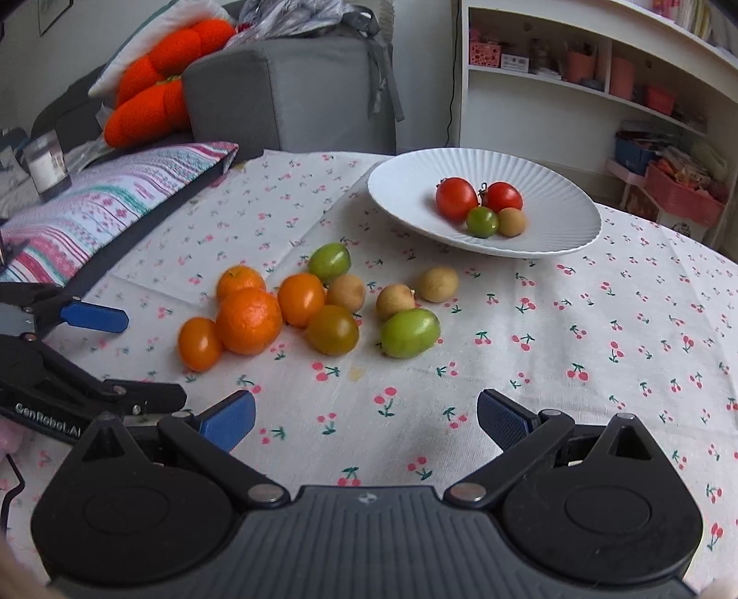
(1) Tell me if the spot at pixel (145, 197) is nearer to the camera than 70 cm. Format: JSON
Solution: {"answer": true}
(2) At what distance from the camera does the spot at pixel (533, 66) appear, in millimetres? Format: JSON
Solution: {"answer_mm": 802}
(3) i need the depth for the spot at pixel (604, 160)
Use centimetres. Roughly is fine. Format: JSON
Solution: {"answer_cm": 103}
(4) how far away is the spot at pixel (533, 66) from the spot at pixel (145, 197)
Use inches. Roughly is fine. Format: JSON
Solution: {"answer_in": 45}
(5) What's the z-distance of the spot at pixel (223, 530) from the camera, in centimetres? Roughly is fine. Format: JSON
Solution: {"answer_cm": 4}
